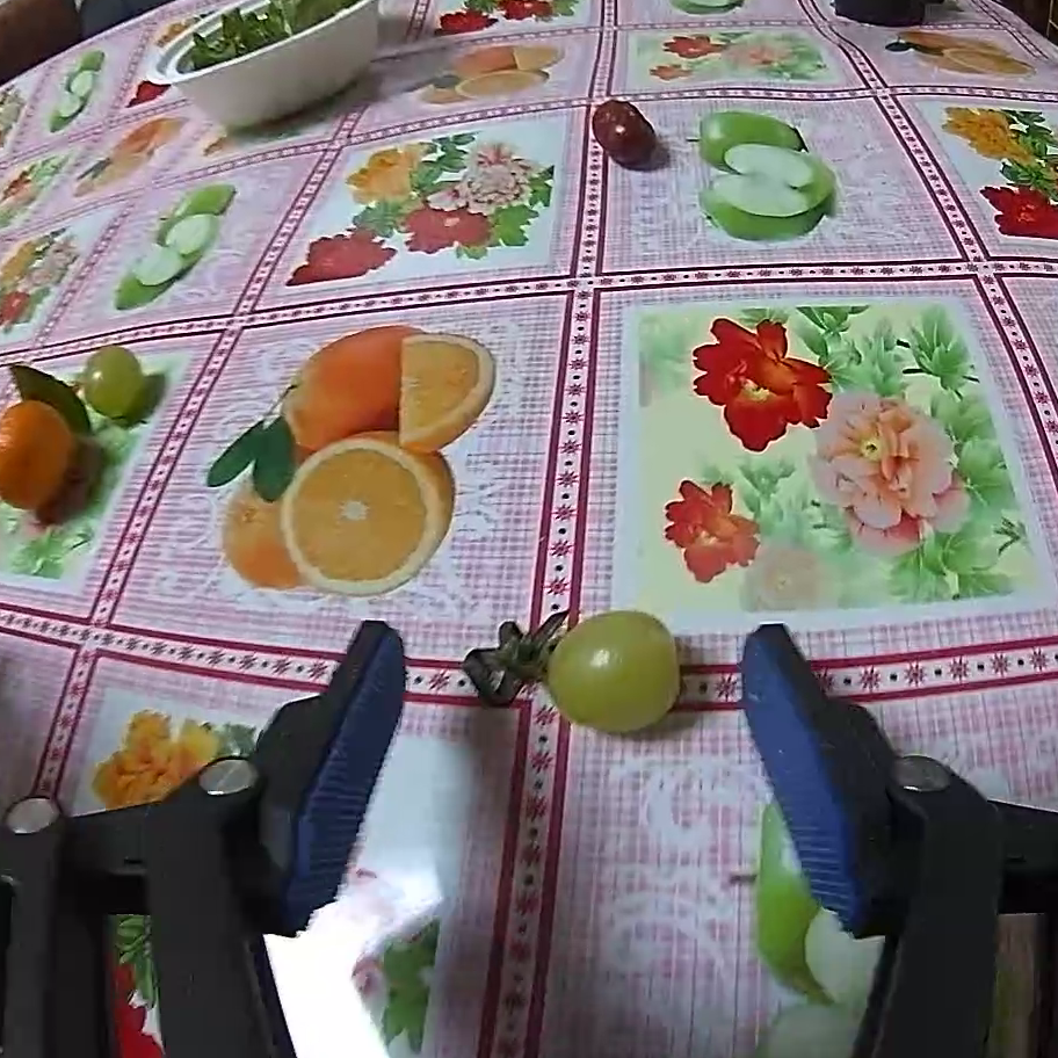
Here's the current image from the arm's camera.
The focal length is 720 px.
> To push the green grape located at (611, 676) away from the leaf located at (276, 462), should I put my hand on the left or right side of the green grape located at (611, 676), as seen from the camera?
Left.
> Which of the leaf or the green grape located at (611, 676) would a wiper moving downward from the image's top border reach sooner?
The leaf.
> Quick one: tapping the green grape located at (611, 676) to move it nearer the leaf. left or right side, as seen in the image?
Right.
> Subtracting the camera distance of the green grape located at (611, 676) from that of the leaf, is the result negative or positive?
Positive.
